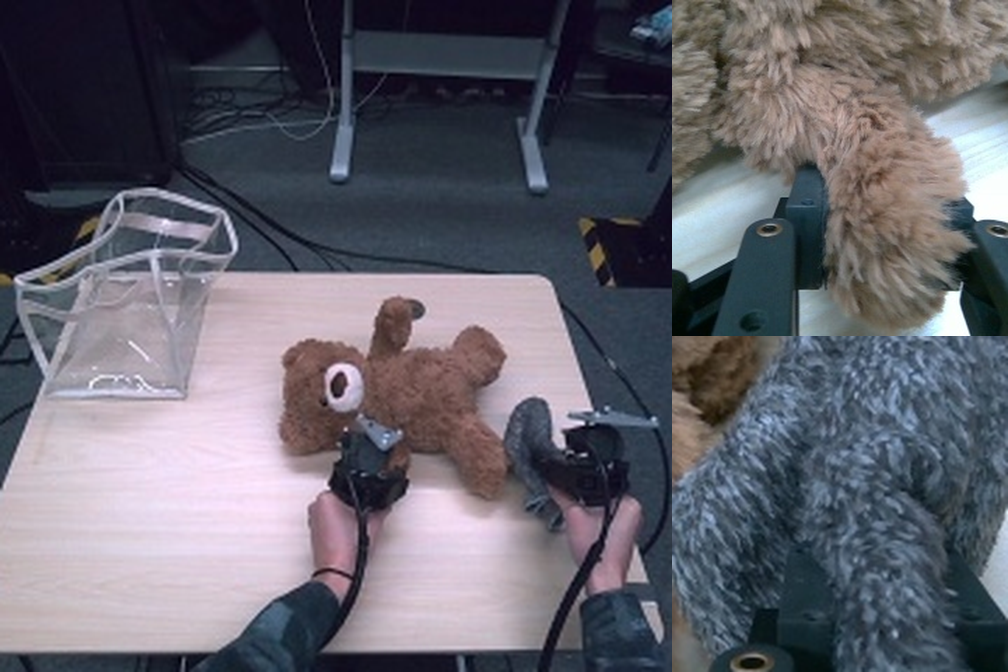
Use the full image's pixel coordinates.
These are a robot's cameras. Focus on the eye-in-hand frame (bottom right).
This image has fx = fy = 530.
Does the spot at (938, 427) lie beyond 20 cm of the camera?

No.

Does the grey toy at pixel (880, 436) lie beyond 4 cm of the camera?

Yes.

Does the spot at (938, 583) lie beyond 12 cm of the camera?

No.

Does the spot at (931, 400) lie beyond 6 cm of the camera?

Yes.

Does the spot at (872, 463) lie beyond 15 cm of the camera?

No.

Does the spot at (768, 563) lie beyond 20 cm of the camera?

No.

